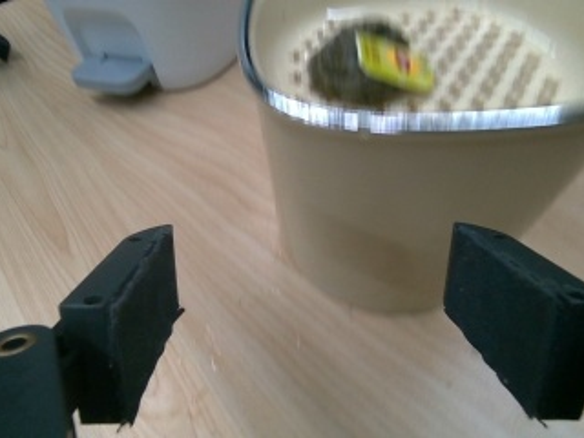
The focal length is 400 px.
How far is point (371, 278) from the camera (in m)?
0.187
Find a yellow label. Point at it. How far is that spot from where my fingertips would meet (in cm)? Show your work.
Where the fingertips would meet: pixel (308, 241), depth ≈ 11.2 cm
Yellow label: pixel (375, 61), depth ≈ 16.1 cm
Forward = object depth − fingertip depth = 16.1 − 11.2 = 4.9 cm
Right of the fingertips ≈ 3.1 cm
Down from the fingertips ≈ -7.0 cm
Distance = √(forward² + right² + down²) = √(4.9² + 3.1² + (-7.0)²) = 9.1 cm
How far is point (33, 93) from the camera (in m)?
0.382
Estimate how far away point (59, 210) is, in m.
0.282
